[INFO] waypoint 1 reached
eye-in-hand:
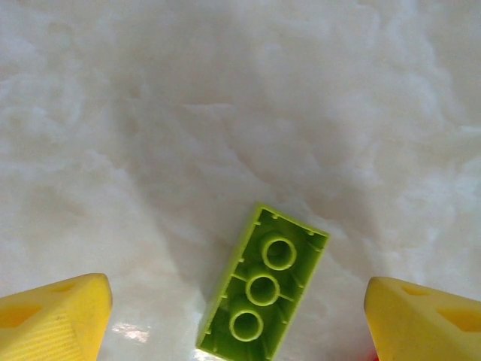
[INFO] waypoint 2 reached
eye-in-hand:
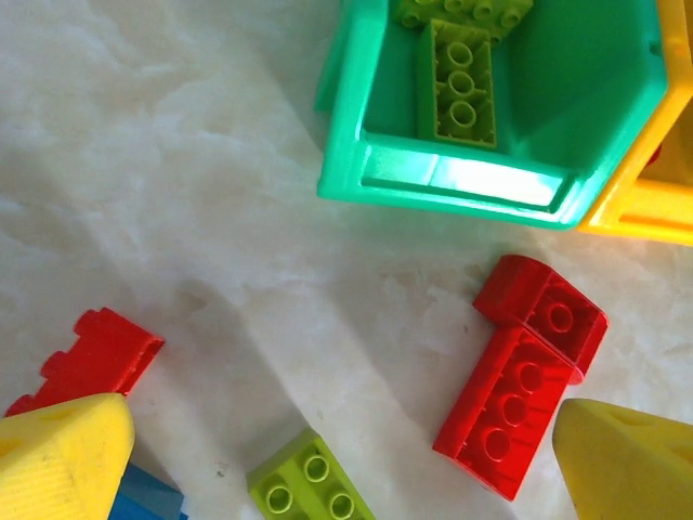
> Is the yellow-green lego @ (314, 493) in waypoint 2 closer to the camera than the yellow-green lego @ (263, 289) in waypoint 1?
no
